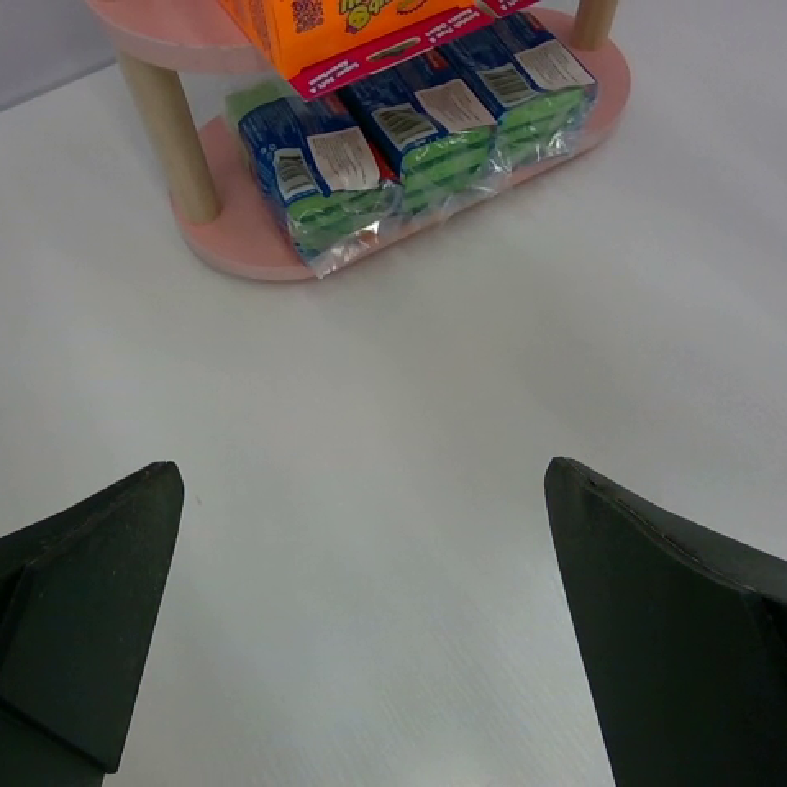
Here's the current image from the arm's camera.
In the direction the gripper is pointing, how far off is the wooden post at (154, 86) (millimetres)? 270 mm.
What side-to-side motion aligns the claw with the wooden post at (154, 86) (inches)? 5 in left.
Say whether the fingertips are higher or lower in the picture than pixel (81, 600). Higher.
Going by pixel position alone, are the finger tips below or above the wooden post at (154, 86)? Below.
